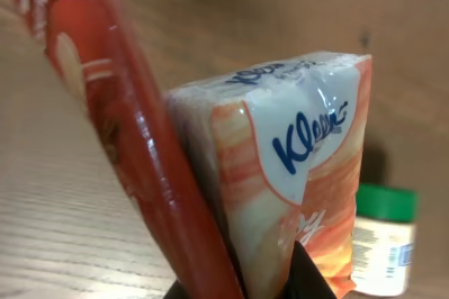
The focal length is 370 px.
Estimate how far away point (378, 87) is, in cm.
34.1
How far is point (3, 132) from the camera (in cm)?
25.4
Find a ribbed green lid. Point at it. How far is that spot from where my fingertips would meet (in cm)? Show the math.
Where the fingertips would meet: at (239, 262), depth: about 9.5 cm
Ribbed green lid: at (384, 204), depth: about 27.4 cm
Ahead = object depth - fingertip depth = 27.4 - 9.5 = 17.9 cm
Right of the fingertips: about 10.7 cm
Down from the fingertips: about 1.9 cm
Straight-line distance = sqrt(ahead^2 + right^2 + down^2) = sqrt(17.9^2 + 10.7^2 + 1.9^2) = 20.9 cm
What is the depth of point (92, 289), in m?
0.273
